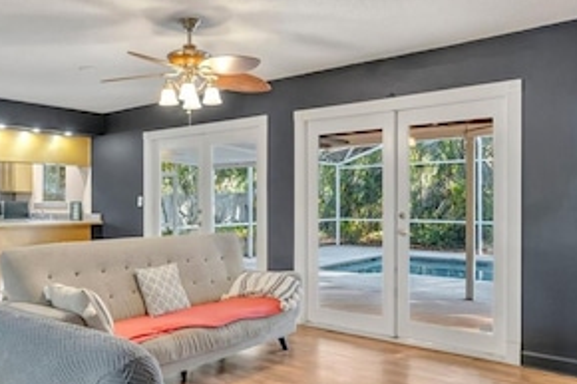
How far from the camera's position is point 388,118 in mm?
4854

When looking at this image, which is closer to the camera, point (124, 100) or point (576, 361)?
point (576, 361)

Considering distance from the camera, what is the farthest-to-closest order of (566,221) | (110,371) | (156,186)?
(156,186) → (566,221) → (110,371)

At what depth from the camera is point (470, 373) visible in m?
3.96

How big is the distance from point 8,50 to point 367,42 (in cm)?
286

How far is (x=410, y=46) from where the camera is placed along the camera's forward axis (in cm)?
456

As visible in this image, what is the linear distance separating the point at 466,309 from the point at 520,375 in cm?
75

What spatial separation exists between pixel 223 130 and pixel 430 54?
7.59 ft

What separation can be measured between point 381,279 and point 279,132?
1.75 metres

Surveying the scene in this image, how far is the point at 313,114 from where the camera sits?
528 centimetres

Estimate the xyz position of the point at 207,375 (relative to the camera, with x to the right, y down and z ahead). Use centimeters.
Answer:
(-57, 125, 370)

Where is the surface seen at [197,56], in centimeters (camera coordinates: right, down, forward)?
(-59, -86, 345)

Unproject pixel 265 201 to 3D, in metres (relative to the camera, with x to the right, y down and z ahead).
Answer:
(-0.26, 0.10, 5.60)

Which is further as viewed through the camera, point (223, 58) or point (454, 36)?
point (454, 36)

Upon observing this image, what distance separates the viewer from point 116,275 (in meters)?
3.62

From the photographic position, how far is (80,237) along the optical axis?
23.2 ft

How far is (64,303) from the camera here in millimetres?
2760

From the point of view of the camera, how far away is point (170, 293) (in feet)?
12.3

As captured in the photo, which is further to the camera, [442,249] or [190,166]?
[190,166]

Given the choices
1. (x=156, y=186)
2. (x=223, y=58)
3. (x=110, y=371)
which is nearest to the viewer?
(x=110, y=371)

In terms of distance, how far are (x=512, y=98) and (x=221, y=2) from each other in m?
2.28

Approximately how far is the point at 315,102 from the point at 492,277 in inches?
86.4

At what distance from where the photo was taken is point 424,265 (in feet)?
15.6
